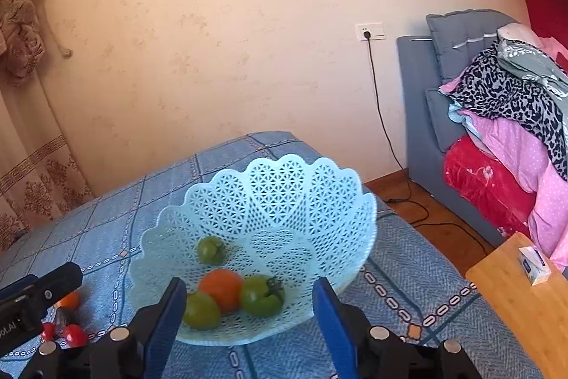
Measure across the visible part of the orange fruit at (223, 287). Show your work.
Physical span: about 3.4 cm
Edges: (208, 272), (239, 302)
Apparent span = sqrt((239 - 208)^2 + (302 - 272)^2) = 43 px
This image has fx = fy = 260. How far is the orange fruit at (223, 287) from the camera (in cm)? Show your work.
Depth = focal length * physical span / apparent span = 260 * 3.4 / 43 = 20.6 cm
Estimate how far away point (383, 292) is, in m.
0.18
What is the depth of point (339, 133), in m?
1.21
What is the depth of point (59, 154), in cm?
91.6
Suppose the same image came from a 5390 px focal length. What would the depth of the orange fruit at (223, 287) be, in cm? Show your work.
Depth = focal length * physical span / apparent span = 5390 * 3.4 / 43 = 426.2 cm
